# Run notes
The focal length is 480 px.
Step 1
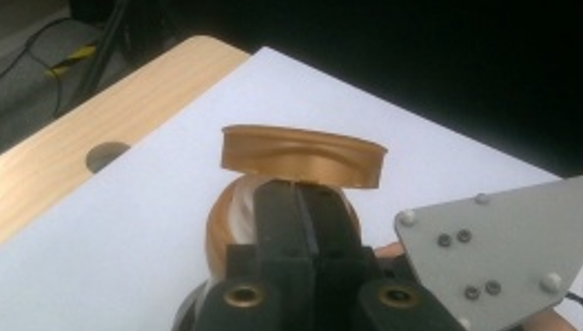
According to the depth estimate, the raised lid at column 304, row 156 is 12.2 centimeters from the camera.
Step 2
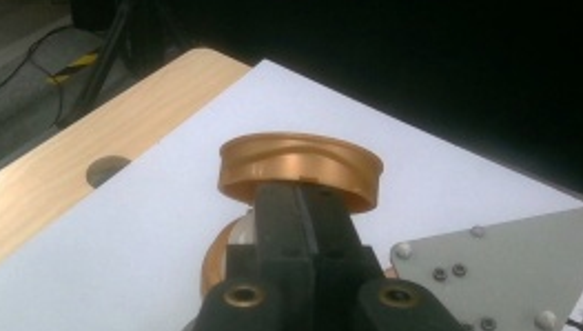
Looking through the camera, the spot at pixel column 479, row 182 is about 51.7 centimeters away.
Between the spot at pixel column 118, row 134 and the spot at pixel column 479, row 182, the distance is 38.5 centimeters.
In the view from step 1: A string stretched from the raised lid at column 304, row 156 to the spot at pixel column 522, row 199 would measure 9.3 centimeters.
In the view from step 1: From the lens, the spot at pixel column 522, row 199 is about 17.3 centimeters away.
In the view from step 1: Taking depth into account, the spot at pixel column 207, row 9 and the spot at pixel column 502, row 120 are 77.1 centimeters apart.
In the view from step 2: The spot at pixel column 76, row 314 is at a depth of 33.6 centimeters.
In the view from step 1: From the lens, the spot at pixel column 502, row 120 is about 94.8 centimeters away.
